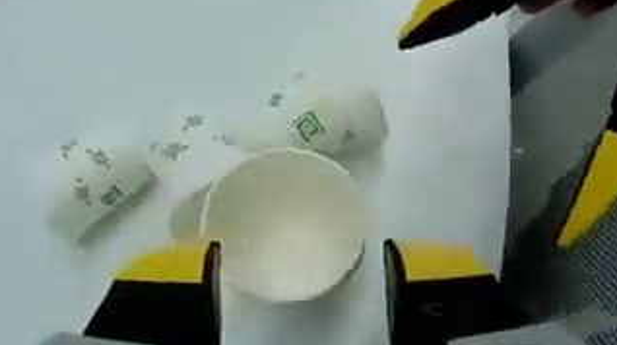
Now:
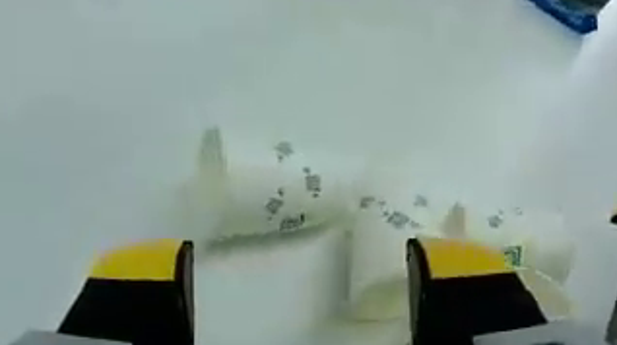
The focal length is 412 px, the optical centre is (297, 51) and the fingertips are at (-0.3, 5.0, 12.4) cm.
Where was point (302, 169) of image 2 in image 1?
[86, 152]
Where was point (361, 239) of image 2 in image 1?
[160, 181]
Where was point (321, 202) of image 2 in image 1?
[120, 168]
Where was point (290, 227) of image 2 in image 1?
[114, 201]
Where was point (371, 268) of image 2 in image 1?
[170, 200]
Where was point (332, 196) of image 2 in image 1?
[130, 159]
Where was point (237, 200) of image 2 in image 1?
[54, 204]
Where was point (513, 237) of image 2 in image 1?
[299, 107]
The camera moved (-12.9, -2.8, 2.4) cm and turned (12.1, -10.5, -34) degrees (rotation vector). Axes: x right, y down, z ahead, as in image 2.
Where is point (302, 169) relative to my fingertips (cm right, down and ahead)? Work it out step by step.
Match in image 1: (86, 152)
Lens distortion: too large to triangulate
Depth ≈ 23.5 cm
Right of the camera ≈ 0.3 cm
Down from the camera ≈ 6.9 cm
From the fingertips = (right, down, depth) − fingertips = (0.3, 6.9, 23.5) − (-0.3, 5.0, 12.4) = (0.6, 1.9, 11.1) cm
If I closed now, would that point be between the fingertips? no
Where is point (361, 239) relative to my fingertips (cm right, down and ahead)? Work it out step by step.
Match in image 1: (160, 181)
Lens distortion: too large to triangulate
Depth ≈ 22.0 cm
Right of the camera ≈ 3.8 cm
Down from the camera ≈ 11.0 cm
From the fingertips = (right, down, depth) − fingertips = (3.8, 11.0, 22.0) − (-0.3, 5.0, 12.4) = (4.1, 6.0, 9.6) cm
If I closed now, would that point be between the fingertips? no
